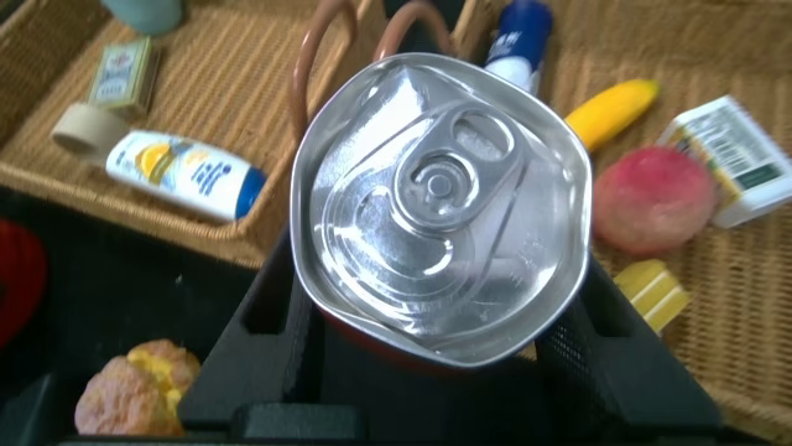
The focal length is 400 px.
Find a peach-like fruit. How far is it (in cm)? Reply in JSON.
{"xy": [654, 200], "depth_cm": 24.2}
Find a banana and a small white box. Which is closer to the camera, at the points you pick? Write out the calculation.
Banana: pixel (611, 112), depth ≈ 30.8 cm
Small white box: pixel (727, 156), depth ≈ 26.5 cm
Depths: 26.5 < 30.8
Answer: small white box
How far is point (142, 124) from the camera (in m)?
0.43
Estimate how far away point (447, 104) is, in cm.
9.7
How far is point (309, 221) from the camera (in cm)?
9.3
